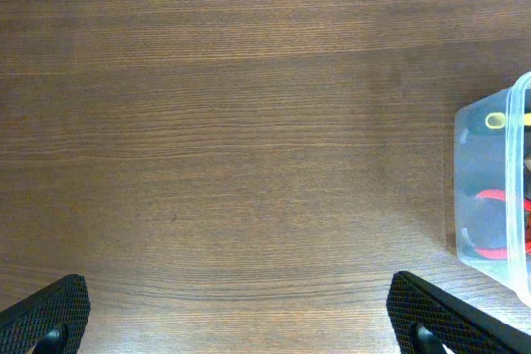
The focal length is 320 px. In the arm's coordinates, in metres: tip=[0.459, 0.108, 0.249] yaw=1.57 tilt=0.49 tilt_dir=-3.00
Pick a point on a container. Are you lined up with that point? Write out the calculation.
Container: at (486, 187)
Where the gripper would land: (257, 214)
Error right in the picture ≈ 0.211 m
Error up in the picture ≈ 0.031 m
Picture right, in the arm's axes = (cos(yaw), sin(yaw)) = (cos(1.57), sin(1.57)) = (0.001, 1.000)
Picture up, in the arm's axes = (-sin(yaw), cos(yaw)) = (-1.000, 0.001)
Move = error right × picture right + error up × picture up = 0.211 × (0.001, 1.000) + 0.031 × (-1.000, 0.001) = (-0.031, 0.211) m
New position = tip + move = (0.459, 0.108) + (-0.031, 0.211) = (0.428, 0.319) m
Distance to move = √((-0.031)² + 0.211²) = 0.213 m
Lined up (within 0.02 m)? 0.213 ≥ 0.02, so no
